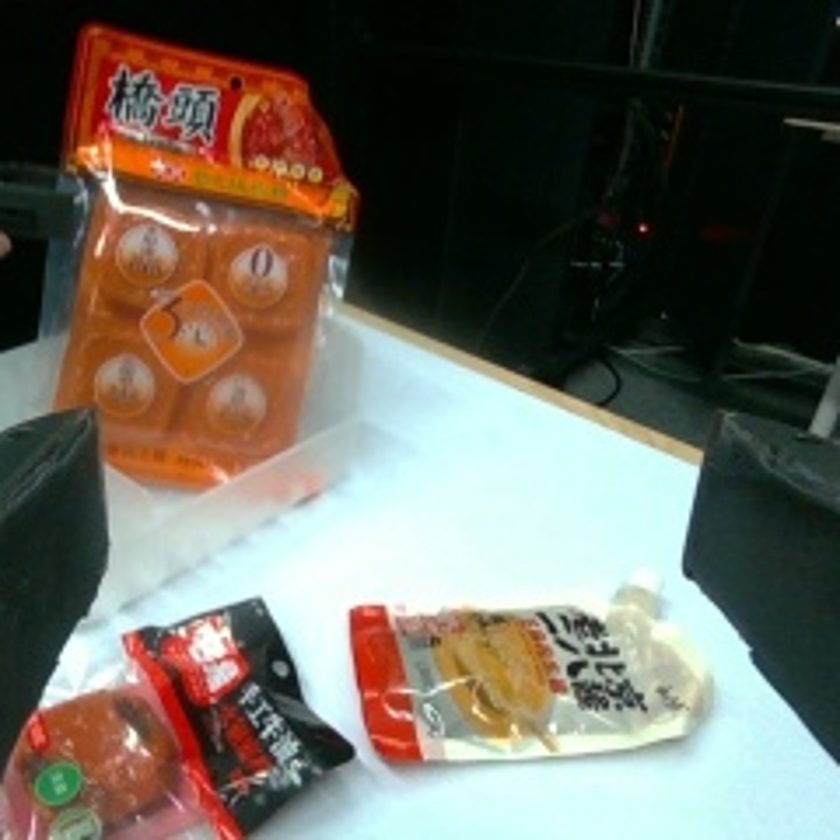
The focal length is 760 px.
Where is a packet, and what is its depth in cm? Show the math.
Pixel: (551, 680)
Opposite edges: (363, 691), (697, 657)
Apparent span = √((697 − 363)² + (691 − 657)²) = 336 px
Physical span ≈ 16.0 cm
Distance = focal length × physical span ÷ apparent span = 760 × 16.0 ÷ 336 = 36.2 cm
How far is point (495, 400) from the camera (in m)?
0.591
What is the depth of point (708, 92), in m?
1.035
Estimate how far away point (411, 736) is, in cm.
31.7
